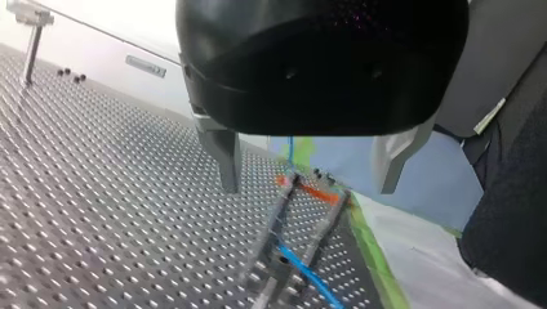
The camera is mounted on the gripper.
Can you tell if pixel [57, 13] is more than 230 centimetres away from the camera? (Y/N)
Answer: N
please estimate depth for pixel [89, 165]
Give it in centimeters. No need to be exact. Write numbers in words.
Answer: forty-six centimetres
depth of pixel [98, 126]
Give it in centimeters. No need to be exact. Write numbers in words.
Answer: fifty-seven centimetres
